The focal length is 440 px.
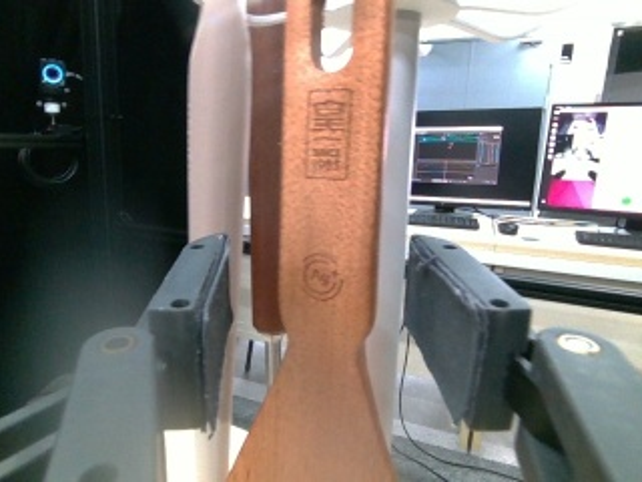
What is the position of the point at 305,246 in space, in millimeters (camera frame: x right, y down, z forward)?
(-3, 1, 92)

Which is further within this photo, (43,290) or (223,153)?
(43,290)

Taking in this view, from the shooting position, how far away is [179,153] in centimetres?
127.0

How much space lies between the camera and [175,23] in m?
1.198

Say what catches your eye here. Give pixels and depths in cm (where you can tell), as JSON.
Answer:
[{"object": "spatula", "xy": [328, 201], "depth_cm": 9.0}, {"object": "darker brown utensil", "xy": [263, 201]}]

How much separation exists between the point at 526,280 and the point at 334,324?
38.63 inches

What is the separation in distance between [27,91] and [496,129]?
149.7cm

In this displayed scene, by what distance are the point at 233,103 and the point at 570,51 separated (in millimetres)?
4297

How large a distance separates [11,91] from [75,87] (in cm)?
18.4

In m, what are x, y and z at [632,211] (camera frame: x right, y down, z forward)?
(0.961, -0.090, 1.440)

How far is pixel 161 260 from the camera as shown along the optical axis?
1.353 meters

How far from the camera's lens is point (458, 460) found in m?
1.311

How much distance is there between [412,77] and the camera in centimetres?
13.4

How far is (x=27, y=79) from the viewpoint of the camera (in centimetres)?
114.9

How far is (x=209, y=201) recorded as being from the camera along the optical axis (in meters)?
0.119

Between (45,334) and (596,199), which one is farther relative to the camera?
(596,199)

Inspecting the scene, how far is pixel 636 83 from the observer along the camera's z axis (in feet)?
12.394
